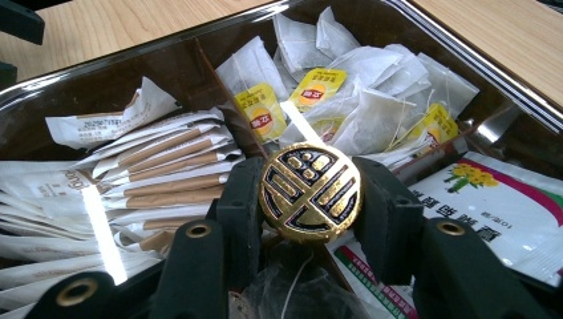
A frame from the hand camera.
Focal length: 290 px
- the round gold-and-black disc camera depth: 8.3 cm.
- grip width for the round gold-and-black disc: 3.1 cm.
